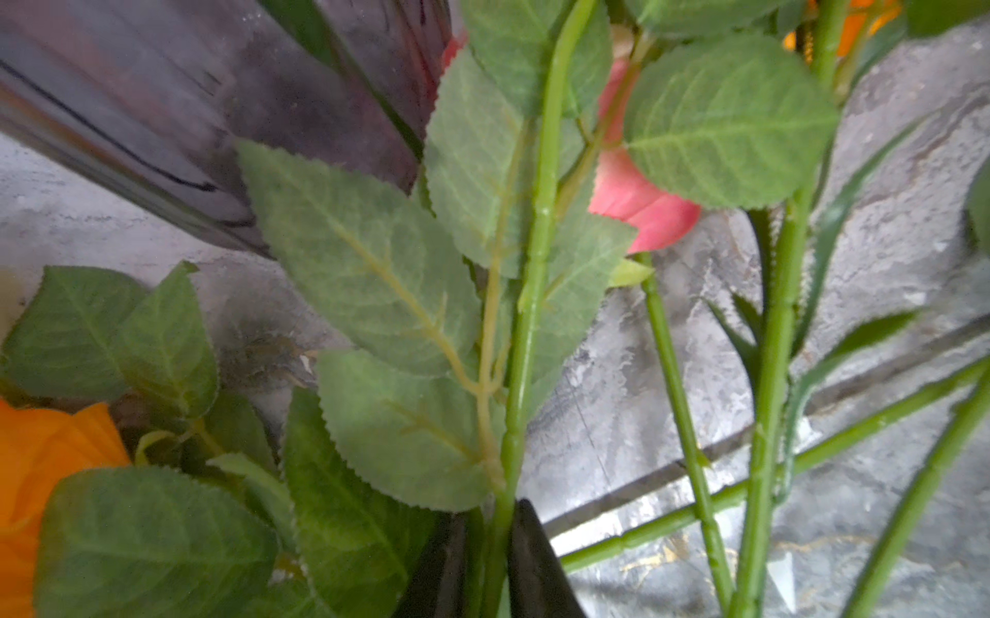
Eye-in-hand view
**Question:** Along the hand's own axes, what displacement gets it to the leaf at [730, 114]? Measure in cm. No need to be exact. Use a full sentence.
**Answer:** In the end effector's frame, the offset from the fingertips to the leaf at [730, 114] is 5cm to the right, 9cm up and 2cm forward.

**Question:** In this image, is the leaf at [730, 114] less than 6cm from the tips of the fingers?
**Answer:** no

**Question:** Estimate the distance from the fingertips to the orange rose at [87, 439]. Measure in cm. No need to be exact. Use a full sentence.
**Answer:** From the fingertips, the distance to the orange rose at [87, 439] comes to 12cm.

